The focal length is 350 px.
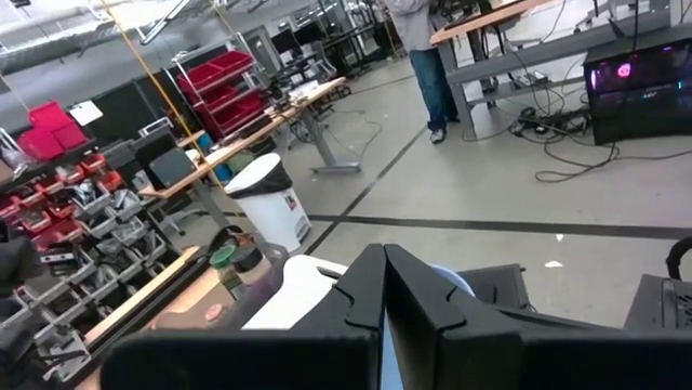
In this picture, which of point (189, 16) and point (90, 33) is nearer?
point (90, 33)

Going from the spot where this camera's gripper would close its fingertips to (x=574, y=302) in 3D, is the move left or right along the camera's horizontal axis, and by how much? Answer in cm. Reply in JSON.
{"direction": "right", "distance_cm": 81.5}

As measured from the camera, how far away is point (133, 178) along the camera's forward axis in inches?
89.43

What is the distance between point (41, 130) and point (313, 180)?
6.896 feet

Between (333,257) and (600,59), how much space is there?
1808 mm

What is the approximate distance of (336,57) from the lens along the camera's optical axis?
5745 mm

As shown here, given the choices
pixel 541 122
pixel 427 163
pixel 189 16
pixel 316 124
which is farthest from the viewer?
pixel 189 16

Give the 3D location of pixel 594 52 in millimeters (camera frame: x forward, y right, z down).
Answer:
(1878, 1339, -785)

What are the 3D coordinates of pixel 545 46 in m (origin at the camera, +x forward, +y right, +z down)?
(2.127, 1.215, -0.928)

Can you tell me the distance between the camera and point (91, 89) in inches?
167.33

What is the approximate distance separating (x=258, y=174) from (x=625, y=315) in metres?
1.943

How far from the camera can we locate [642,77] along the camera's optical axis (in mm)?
1724

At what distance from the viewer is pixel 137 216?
84.49 inches

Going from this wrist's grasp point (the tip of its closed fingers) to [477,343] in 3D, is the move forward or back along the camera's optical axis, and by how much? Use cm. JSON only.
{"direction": "back", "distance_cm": 6.4}

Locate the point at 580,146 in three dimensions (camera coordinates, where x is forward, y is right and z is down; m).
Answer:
(2.032, 1.363, -0.296)

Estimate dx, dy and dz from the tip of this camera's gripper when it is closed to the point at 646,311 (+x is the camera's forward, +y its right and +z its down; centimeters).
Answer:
(46.2, 48.2, 17.0)

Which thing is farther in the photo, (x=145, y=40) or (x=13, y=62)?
(x=145, y=40)

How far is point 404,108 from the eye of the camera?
413.8 centimetres

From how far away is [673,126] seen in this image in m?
1.750

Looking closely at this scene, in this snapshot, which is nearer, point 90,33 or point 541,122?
point 541,122

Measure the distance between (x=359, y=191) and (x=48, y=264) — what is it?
234.6cm

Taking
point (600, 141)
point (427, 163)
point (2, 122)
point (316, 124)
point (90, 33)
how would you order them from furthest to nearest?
1. point (90, 33)
2. point (2, 122)
3. point (316, 124)
4. point (427, 163)
5. point (600, 141)

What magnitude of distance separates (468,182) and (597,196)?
727mm

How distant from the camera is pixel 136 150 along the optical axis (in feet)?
6.788

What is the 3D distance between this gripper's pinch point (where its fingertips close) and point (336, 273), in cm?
35.6

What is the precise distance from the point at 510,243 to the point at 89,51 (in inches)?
203.03

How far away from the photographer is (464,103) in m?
2.669
